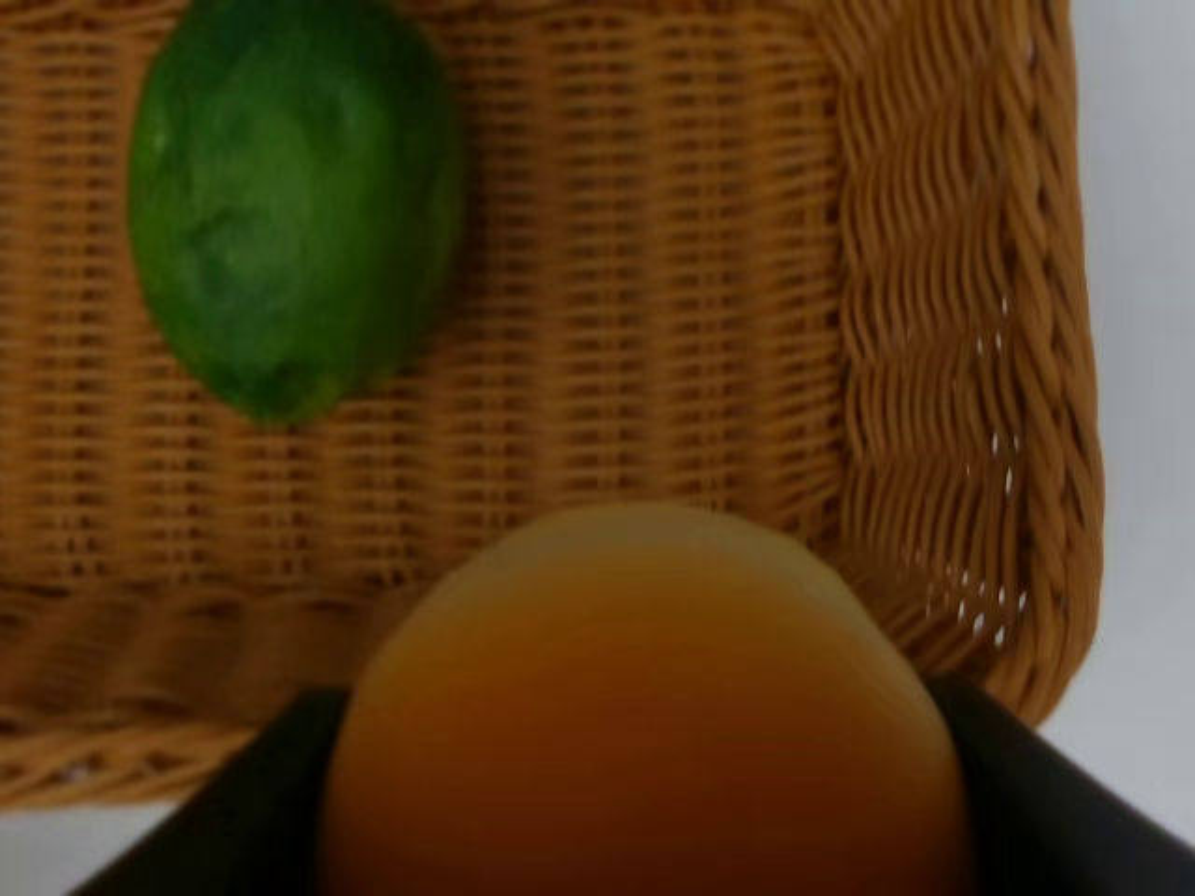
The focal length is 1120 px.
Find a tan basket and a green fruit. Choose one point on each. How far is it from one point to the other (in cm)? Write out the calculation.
Tan basket: pixel (773, 288), depth ≈ 27.3 cm
Green fruit: pixel (295, 172), depth ≈ 21.5 cm
Difference across the image ≈ 10.1 cm
Depth difference = 27.3 − 21.5 = 5.8 cm
Total distance = √(difference across the image² + depth difference²) = √(10.1² + 5.8²) = 11.6 cm
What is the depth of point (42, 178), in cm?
27.1
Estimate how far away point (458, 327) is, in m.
0.272
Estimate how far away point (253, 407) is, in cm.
22.3
